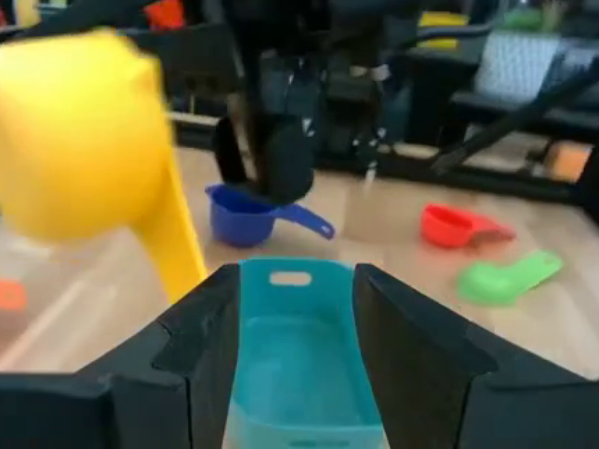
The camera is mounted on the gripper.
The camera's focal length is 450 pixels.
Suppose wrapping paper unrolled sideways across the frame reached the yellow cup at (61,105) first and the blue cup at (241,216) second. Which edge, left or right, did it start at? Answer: left
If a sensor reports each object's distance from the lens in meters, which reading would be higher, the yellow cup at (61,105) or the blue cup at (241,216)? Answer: the blue cup
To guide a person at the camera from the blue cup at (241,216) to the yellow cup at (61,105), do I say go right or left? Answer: left
